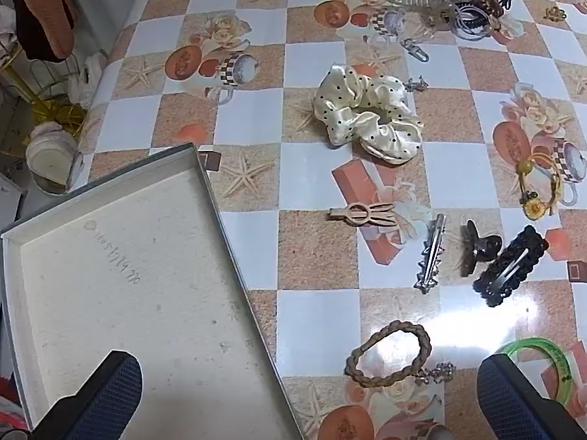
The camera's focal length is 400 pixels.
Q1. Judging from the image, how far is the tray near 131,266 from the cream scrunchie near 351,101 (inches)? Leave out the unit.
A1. 9.3

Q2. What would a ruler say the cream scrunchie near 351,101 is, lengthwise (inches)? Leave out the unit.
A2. 3.8

